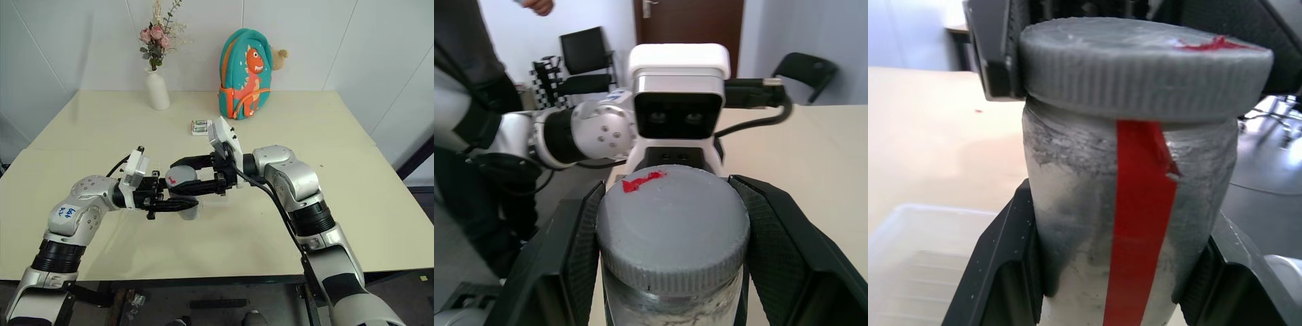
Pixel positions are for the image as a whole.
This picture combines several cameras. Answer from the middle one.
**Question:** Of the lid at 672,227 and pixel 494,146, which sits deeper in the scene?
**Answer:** pixel 494,146

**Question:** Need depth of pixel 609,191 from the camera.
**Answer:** approximately 92 mm

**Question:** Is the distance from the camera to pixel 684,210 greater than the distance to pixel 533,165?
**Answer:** no

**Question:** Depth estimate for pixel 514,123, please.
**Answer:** approximately 281 mm

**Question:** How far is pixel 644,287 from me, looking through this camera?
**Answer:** approximately 69 mm

